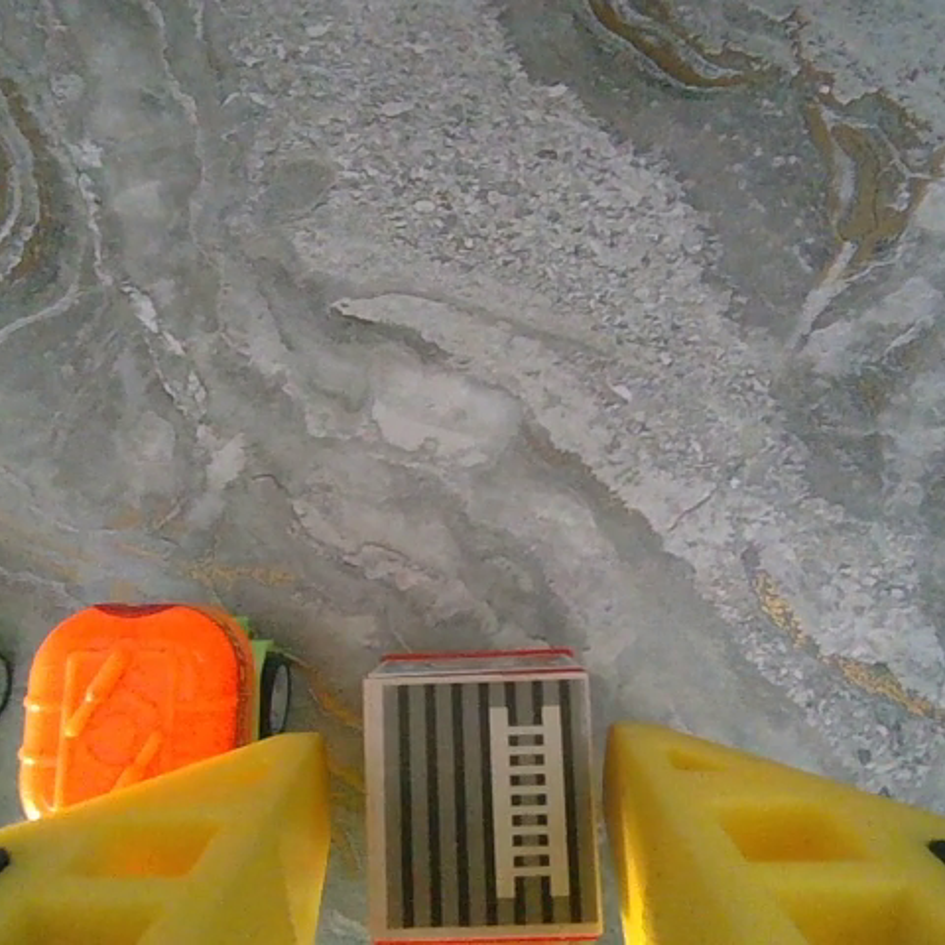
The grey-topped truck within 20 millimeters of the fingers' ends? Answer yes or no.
yes
